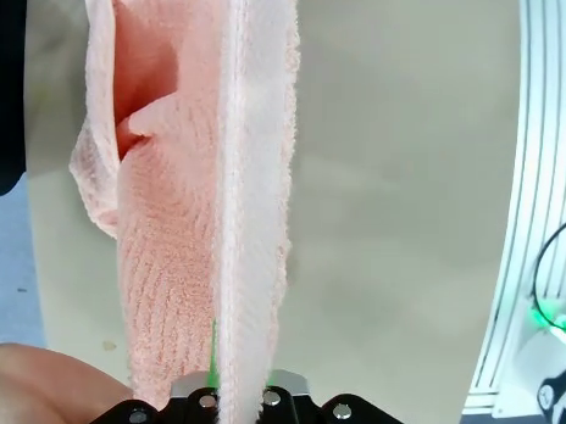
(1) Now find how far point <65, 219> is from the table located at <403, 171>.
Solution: It's about 41.3 cm.
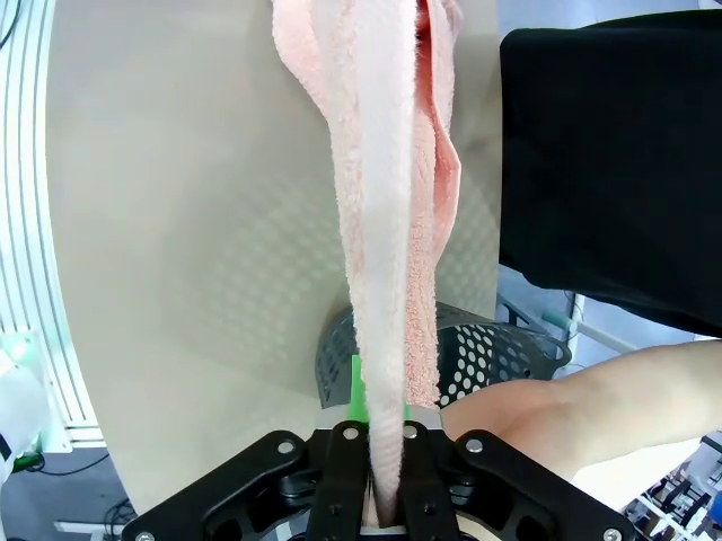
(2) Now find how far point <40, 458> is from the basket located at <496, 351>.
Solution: It's about 84.2 cm.
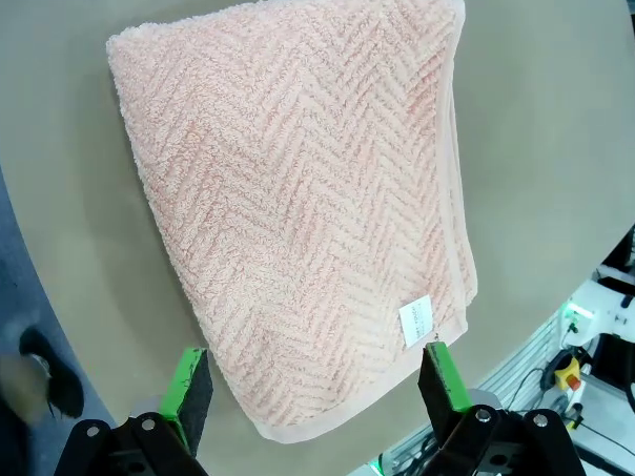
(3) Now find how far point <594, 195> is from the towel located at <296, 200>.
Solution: It's about 60.7 cm.
